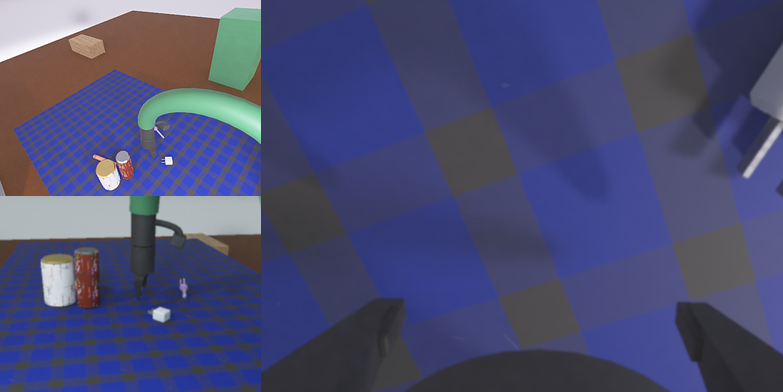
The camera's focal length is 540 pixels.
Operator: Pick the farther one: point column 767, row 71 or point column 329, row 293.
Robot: point column 329, row 293
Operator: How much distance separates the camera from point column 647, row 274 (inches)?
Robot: approximately 6.3 inches
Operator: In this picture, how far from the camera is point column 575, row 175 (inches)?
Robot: approximately 6.0 inches
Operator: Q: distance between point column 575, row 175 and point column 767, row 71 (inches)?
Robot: approximately 2.2 inches
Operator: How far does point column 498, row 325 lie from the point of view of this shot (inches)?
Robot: approximately 6.7 inches
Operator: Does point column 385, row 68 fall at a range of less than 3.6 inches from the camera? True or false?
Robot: false
